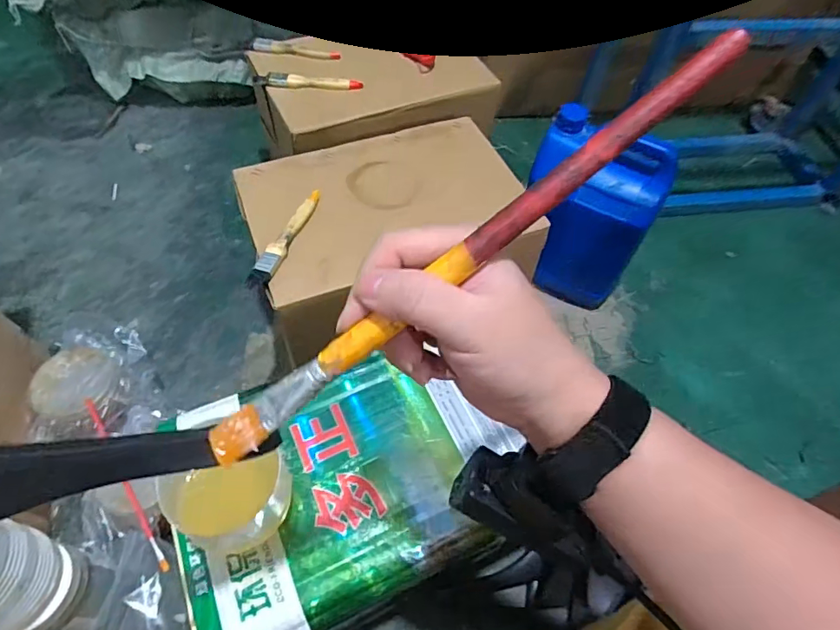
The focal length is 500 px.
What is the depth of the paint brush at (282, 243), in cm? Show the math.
Edge pixels: (313, 190), (253, 288)
Physical size parallel to the image plane ~ 13.5 cm
Size in pixels = sqrt((313 - 253)**2 + (288 - 190)**2) = 115 px
Depth = focal length * physical size / size in pixels = 500 * 13.5 / 115 = 58.7 cm
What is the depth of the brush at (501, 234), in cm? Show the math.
Edge pixels: (213, 454), (748, 41)
Physical size parallel to the image plane ~ 29.4 cm
Size in pixels = sqrt((748 - 213)**2 + (454 - 41)**2) = 676 px
Depth = focal length * physical size / size in pixels = 500 * 29.4 / 676 = 21.7 cm
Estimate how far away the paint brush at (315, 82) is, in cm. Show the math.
Edge pixels: (254, 78), (362, 88)
Physical size parallel to the image plane ~ 16.8 cm
Size in pixels = sqrt((362 - 254)**2 + (88 - 78)**2) = 108 px
Depth = focal length * physical size / size in pixels = 500 * 16.8 / 108 = 77.8 cm
